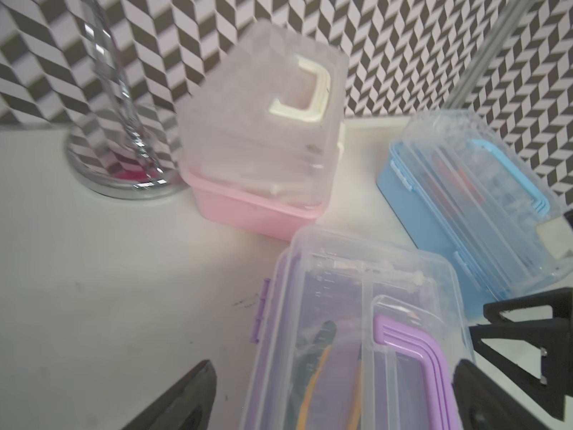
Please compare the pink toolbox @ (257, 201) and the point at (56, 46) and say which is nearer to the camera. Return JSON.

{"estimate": "pink toolbox @ (257, 201)"}

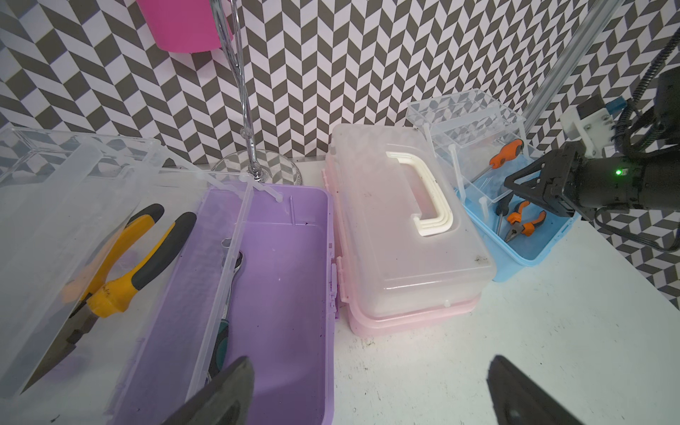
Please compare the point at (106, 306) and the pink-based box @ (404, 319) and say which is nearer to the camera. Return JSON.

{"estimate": "point at (106, 306)"}

